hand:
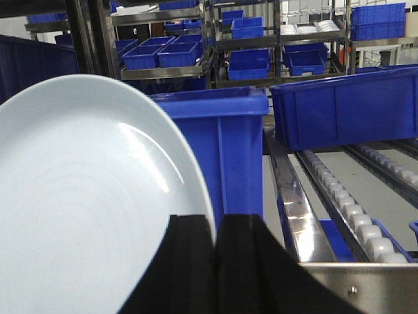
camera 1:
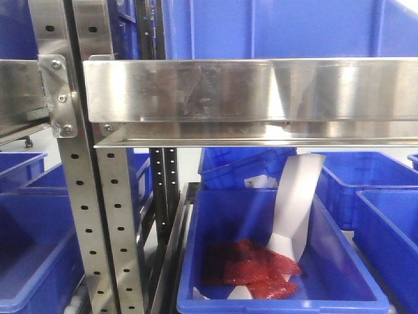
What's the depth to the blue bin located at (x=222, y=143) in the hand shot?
29.1 cm

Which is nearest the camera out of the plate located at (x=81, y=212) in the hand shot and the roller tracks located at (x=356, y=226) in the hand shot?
The plate

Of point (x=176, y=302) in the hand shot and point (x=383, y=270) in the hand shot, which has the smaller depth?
Point (x=176, y=302) in the hand shot

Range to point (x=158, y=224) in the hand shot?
17.9 cm

